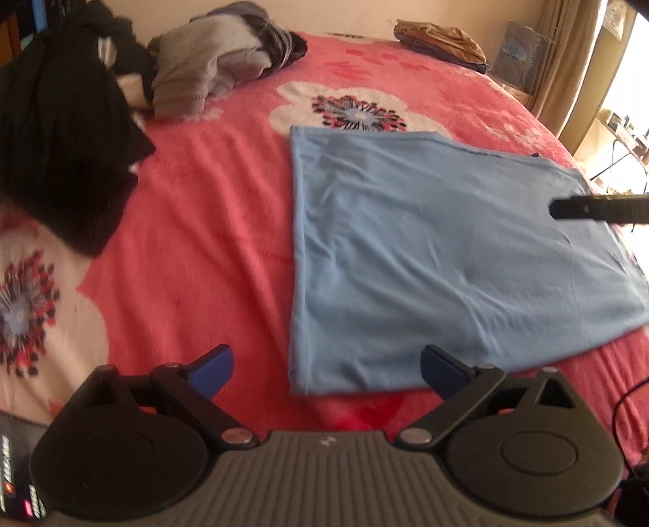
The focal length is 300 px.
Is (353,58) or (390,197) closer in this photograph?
(390,197)

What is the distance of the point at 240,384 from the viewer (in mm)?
169

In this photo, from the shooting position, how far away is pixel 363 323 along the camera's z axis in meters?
0.20

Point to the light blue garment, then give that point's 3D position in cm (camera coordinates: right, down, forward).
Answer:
(446, 259), at (9.9, -1.5, 23.6)

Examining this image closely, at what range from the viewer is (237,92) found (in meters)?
0.38

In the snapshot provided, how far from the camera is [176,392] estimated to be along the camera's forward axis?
7.6cm

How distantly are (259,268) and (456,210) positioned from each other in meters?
0.19

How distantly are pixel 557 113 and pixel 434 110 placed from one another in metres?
1.48

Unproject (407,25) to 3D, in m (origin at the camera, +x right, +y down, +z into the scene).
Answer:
(0.231, -0.713, 0.608)

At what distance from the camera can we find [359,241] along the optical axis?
233 millimetres

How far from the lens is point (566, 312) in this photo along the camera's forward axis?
0.705 feet

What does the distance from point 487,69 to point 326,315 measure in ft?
2.94

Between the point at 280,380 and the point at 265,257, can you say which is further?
the point at 265,257

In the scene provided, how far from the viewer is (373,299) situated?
0.677 ft

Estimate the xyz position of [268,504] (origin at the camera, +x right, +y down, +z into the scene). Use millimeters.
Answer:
(-10, 40, 41)

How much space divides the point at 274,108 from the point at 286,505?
1.334 feet

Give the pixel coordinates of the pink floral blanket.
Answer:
[211,226]

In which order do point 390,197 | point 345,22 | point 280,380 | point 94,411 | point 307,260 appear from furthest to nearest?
point 345,22, point 390,197, point 307,260, point 280,380, point 94,411

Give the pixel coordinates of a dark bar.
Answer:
(600, 208)

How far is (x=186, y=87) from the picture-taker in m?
0.28
